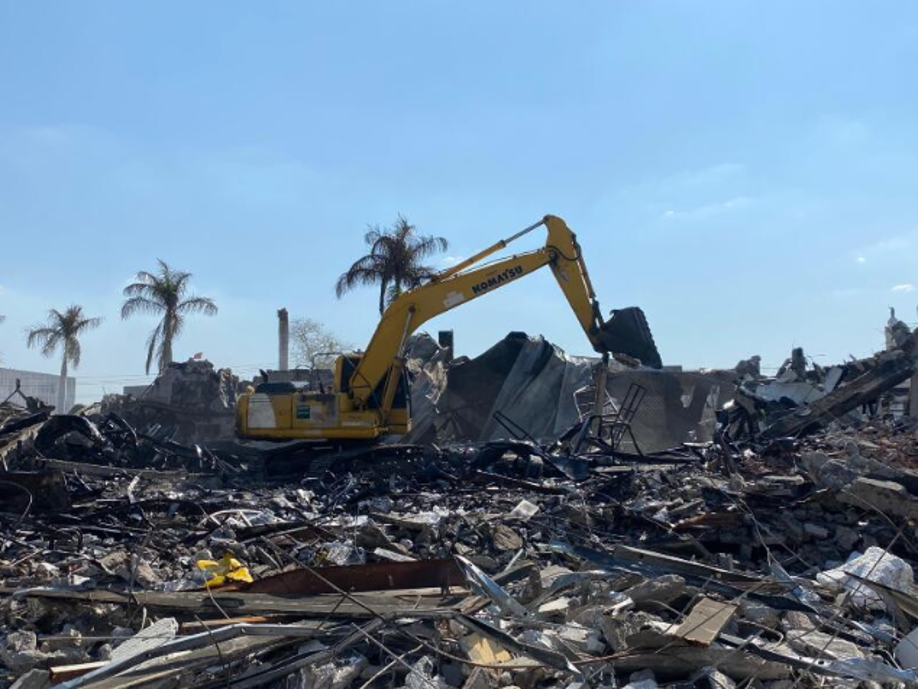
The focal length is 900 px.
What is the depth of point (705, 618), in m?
4.664
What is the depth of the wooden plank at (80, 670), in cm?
423.0
